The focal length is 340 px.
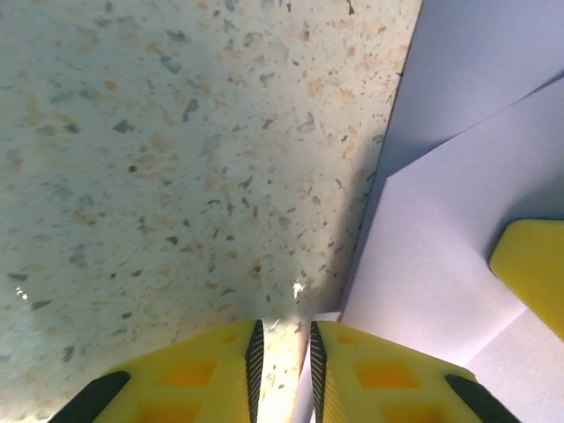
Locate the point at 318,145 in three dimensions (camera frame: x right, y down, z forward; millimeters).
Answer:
(9, -16, 85)

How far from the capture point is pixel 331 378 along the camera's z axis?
6.3cm

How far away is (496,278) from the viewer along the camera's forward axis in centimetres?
9.9

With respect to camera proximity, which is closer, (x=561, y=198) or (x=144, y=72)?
(x=144, y=72)

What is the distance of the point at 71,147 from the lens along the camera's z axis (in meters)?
0.07

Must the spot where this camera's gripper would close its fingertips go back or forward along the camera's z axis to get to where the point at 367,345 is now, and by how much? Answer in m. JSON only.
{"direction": "back", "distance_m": 0.020}

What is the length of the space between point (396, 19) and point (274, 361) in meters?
0.10

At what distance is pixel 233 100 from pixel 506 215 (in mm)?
77

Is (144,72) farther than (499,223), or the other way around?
(499,223)

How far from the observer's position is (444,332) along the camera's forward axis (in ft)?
0.34

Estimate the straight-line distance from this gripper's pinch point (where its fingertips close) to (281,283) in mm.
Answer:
15

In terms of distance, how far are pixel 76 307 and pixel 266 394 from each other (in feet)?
0.20

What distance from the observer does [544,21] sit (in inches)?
3.24

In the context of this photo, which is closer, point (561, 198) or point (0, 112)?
point (0, 112)

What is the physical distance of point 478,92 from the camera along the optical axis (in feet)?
0.27

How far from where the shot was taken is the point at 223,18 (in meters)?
0.07

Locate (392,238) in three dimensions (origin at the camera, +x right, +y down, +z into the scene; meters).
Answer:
(0.029, 0.007, 0.091)

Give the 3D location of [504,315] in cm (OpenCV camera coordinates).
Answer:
(6.9, 3.2, 10.5)

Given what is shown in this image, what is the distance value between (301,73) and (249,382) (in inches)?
2.83

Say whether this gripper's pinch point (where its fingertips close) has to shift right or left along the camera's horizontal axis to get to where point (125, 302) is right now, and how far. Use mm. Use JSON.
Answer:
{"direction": "left", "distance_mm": 38}

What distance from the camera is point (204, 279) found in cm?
8.5

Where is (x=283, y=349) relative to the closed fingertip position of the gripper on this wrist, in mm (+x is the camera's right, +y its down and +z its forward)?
(-1, 7, 9)

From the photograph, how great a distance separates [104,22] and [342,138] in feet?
0.18

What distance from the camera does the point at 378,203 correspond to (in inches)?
3.57
